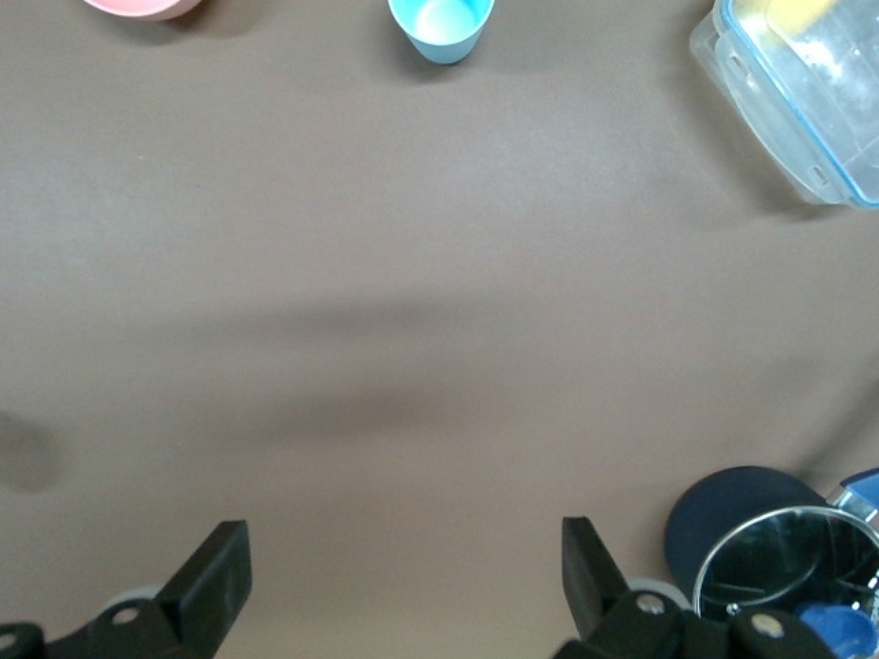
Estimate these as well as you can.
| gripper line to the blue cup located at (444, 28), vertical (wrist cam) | 281 mm up |
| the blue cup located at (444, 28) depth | 444 mm |
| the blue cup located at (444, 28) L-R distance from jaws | 15 mm right |
